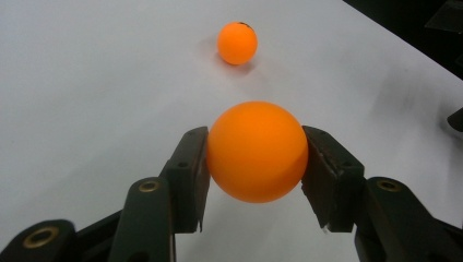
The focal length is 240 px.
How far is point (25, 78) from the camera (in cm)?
17.6
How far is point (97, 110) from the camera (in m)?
0.179
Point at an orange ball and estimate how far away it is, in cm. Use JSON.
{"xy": [258, 147], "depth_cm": 7.0}
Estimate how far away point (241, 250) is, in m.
0.156
